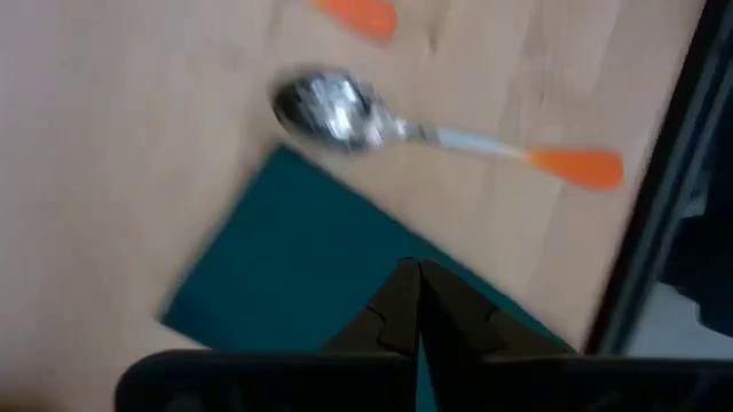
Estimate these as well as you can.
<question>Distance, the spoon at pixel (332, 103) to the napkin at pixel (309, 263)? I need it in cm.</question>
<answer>9</answer>
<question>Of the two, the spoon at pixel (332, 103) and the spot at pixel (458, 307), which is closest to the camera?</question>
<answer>spot at pixel (458, 307)</answer>
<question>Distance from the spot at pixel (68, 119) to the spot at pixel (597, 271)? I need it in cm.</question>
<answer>32</answer>
